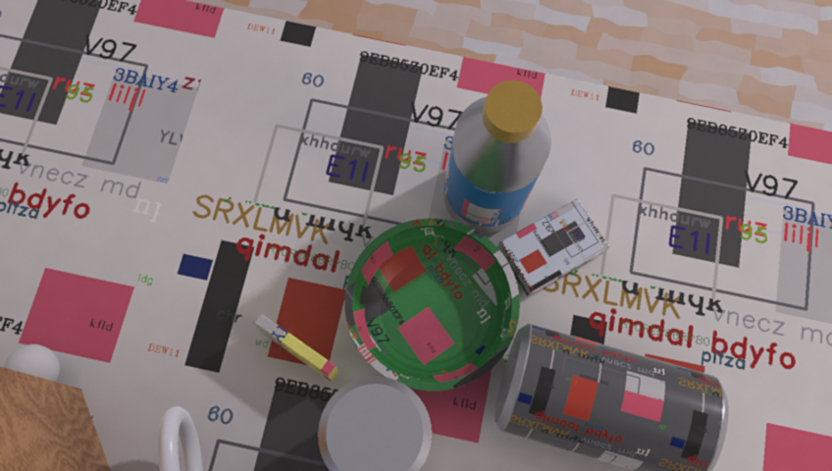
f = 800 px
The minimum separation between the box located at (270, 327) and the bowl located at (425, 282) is 17 millimeters.
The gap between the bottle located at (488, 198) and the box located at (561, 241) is 9 millimeters.
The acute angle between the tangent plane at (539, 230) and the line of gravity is 90°.
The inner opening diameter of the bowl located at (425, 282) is 99 millimeters.
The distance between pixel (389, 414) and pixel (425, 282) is 162 millimeters.
